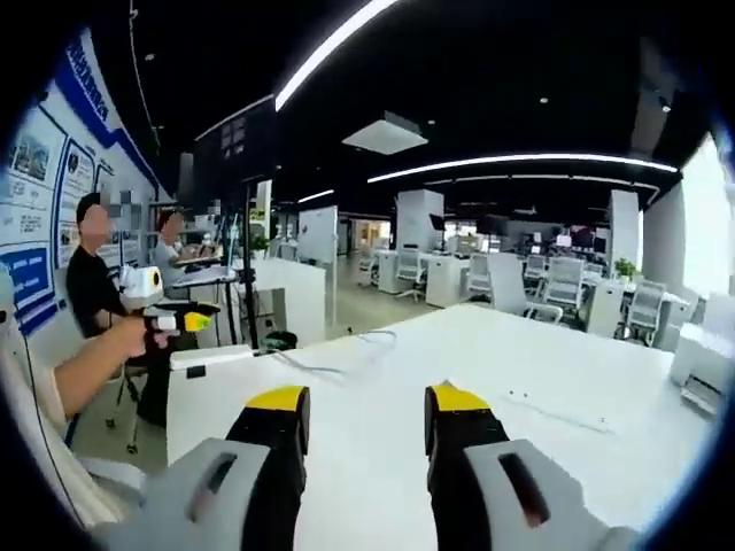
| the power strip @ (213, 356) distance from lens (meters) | 0.48 |
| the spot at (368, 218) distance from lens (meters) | 5.43 |
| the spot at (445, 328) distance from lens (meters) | 0.78 |
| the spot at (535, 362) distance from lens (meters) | 0.50 |
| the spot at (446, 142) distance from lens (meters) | 3.42 |
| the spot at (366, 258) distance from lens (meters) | 5.26 |
